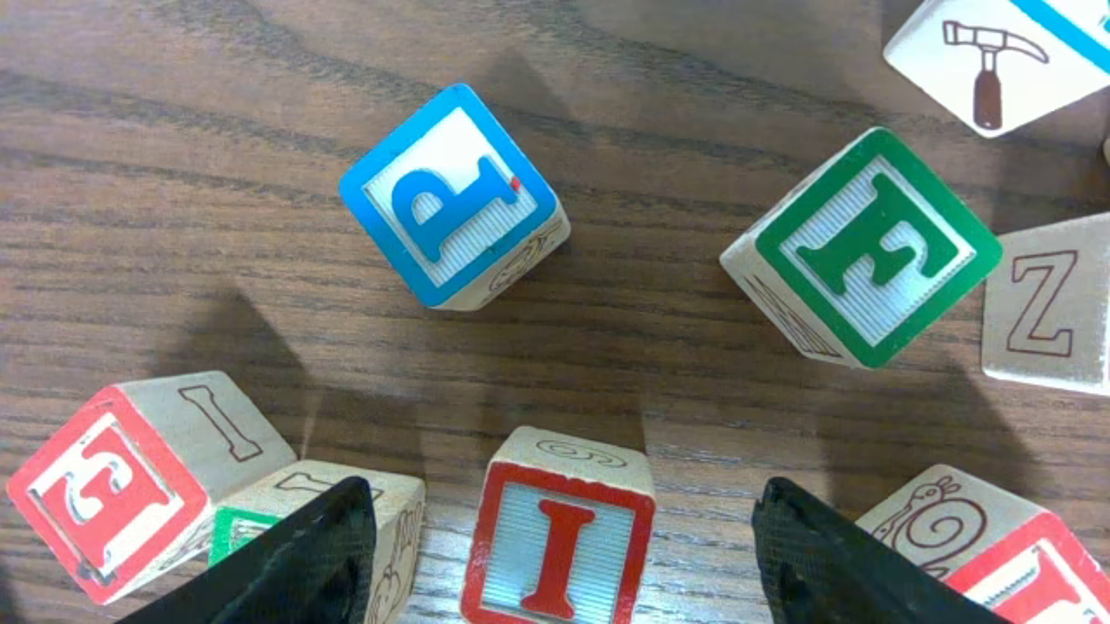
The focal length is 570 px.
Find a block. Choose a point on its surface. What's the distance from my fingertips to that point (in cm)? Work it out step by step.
Where the fingertips would meet: at (553, 512), depth ≈ 9.5 cm
Block: at (453, 201), depth ≈ 9.7 cm
Forward = object depth - fingertip depth = 9.7 - 9.5 = 0.2 cm
Right of the fingertips ≈ -1.7 cm
Down from the fingertips ≈ -5.3 cm
Total distance = √(forward² + right² + down²) = √(0.2² + (-1.7)² + (-5.3)²) = 5.6 cm
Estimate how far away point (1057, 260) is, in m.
0.10
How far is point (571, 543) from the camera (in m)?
0.10
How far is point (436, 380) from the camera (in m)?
0.13
